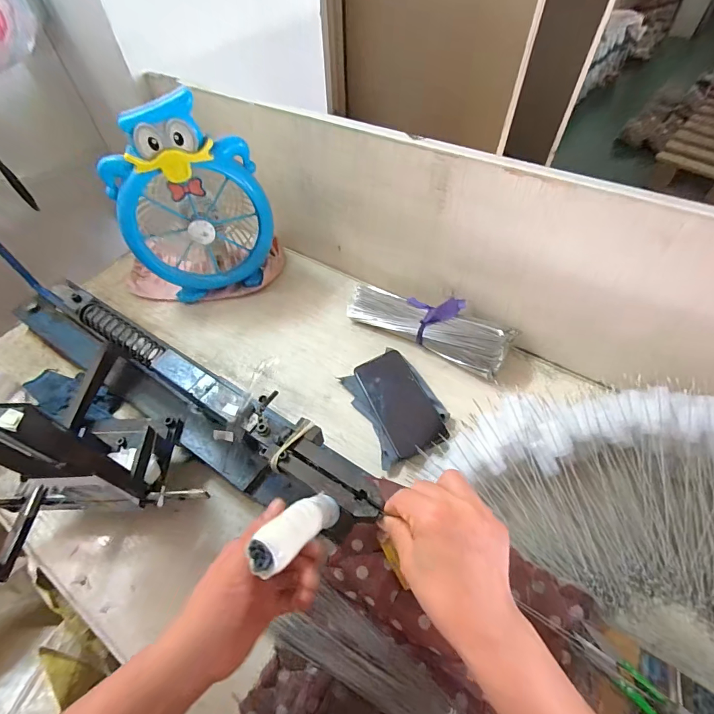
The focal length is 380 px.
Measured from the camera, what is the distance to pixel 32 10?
0.66 m

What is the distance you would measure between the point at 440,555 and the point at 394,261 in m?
0.49

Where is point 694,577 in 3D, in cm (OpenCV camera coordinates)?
(36.2, 23.7, 40.7)

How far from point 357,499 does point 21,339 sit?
689mm

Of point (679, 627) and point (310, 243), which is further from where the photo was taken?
point (310, 243)

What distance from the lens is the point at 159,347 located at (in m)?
0.44

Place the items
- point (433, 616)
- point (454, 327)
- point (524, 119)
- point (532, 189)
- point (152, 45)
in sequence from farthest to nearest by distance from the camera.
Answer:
point (524, 119) > point (152, 45) > point (454, 327) > point (532, 189) > point (433, 616)

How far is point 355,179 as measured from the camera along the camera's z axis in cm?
58.4

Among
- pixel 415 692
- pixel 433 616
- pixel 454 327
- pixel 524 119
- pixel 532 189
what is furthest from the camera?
pixel 524 119

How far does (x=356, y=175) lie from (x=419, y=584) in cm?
53.7

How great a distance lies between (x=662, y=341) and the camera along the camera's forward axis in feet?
1.54

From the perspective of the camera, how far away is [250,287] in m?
0.71

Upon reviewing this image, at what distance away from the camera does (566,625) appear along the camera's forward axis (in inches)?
13.85

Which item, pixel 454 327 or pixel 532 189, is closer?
pixel 532 189

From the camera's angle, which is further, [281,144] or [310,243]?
[310,243]

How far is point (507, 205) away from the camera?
46.8cm

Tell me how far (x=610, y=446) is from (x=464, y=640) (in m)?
0.34

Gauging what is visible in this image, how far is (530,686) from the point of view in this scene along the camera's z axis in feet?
0.72

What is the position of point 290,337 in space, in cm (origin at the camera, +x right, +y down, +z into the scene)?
(-11.4, -3.3, 65.1)

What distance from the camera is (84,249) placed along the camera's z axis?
96.8 centimetres

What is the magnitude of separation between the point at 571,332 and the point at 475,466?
0.24 metres

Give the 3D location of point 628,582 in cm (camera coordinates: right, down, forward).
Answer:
(29.6, 24.6, 41.4)

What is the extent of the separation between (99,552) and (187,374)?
27.1cm
